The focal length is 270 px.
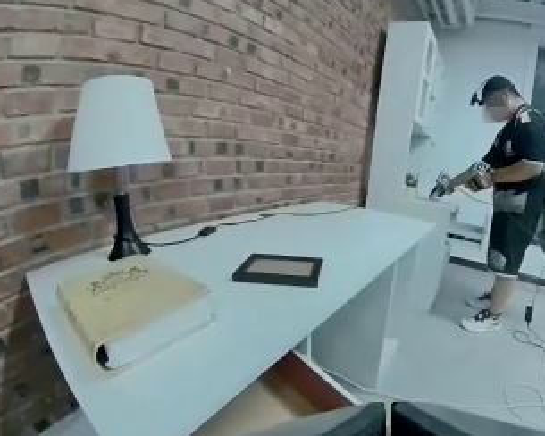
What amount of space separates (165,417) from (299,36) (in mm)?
1283

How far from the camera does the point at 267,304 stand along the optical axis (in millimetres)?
409

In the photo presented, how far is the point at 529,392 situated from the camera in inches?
27.17

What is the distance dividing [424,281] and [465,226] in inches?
18.69

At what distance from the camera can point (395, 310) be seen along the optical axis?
113.6 cm

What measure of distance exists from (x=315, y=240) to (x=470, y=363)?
3.721 ft

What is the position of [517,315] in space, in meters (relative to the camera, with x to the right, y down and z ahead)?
(1.772, 0.680, 1.340)

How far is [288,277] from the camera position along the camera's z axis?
0.476 m

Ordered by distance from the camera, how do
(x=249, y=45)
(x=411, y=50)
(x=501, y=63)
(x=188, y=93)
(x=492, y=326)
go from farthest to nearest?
(x=501, y=63), (x=411, y=50), (x=492, y=326), (x=249, y=45), (x=188, y=93)

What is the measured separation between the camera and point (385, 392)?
3.039 ft

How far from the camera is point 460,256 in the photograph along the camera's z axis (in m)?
2.361

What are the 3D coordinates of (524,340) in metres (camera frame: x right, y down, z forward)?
(1.527, 0.735, 1.055)

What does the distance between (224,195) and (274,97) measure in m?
0.425

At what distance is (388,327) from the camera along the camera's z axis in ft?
3.862

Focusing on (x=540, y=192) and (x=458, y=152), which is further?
(x=458, y=152)

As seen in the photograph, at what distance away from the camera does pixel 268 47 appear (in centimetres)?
99.3

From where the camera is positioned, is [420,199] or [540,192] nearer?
[540,192]

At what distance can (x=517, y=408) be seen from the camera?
63.9 cm

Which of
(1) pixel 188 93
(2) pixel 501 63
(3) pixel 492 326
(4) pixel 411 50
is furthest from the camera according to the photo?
(2) pixel 501 63

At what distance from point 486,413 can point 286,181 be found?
4.454 feet

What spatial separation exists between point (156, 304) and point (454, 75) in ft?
10.031

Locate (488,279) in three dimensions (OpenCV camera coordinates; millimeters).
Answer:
(2047, 538, 1977)
